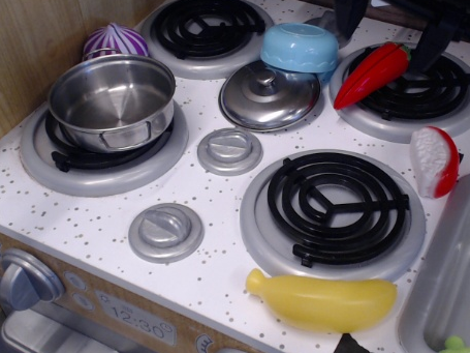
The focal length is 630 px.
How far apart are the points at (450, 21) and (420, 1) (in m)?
0.023
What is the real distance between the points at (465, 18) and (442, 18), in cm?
1.6
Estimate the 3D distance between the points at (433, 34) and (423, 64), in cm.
3.0
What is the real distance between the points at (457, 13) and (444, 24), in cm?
0.9
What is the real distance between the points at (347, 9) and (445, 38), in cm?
6.6
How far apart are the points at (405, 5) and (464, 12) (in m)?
0.035
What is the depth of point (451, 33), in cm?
37.1
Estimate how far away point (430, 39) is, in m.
0.382
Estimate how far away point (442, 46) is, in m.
0.380
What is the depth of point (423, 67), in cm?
40.7
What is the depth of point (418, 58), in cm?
40.1
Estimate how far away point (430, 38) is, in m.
0.381
